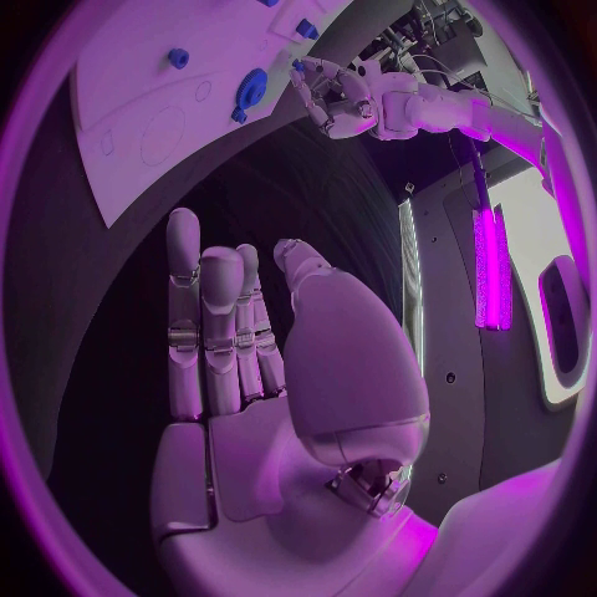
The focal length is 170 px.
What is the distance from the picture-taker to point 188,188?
26.0 centimetres

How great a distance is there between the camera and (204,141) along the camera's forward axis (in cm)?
19.5

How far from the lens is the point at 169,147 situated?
141 mm

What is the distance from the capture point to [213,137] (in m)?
0.206

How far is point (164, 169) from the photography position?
16.0 centimetres

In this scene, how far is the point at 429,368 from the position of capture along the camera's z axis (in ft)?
4.229

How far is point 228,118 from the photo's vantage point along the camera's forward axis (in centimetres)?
20.1
